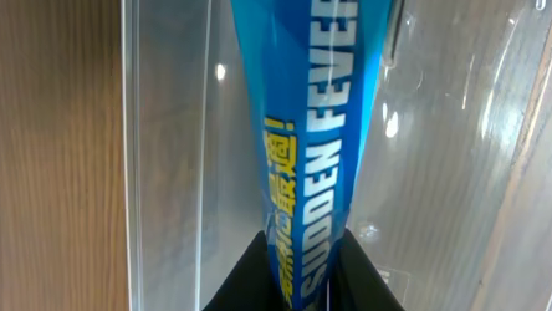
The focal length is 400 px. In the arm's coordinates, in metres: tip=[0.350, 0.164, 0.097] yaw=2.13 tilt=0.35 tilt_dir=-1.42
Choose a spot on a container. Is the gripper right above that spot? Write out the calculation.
Container: pixel (529, 205)
Where the gripper would land: (376, 123)
Gap right in the picture ≈ 0.070 m
Gap up in the picture ≈ -0.031 m
Picture right, in the arm's axes = (cos(yaw), sin(yaw)) = (cos(2.13), sin(2.13)) = (-0.531, 0.848)
Picture up, in the arm's axes = (-sin(yaw), cos(yaw)) = (-0.848, -0.531)
Move = gap right × picture right + gap up × picture up = 0.070 × (-0.531, 0.848) + (-0.031) × (-0.848, -0.531) = (-0.011, 0.076) m
Target = tip + move = (0.350, 0.164) + (-0.011, 0.076) = (0.339, 0.240) m
Length of the move = √((-0.011)² + 0.076²) = 0.077 m
Lined up (within 0.02 m)? 0.077 ≥ 0.02, so no
